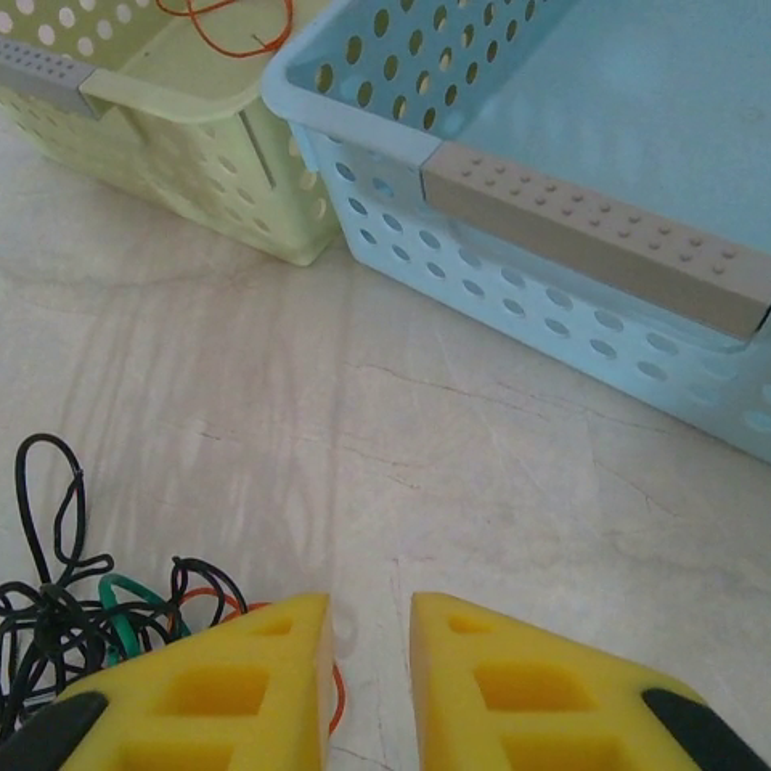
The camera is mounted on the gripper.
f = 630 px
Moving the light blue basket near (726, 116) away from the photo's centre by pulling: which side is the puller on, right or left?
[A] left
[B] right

B

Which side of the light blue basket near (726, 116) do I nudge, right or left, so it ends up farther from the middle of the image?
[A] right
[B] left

B

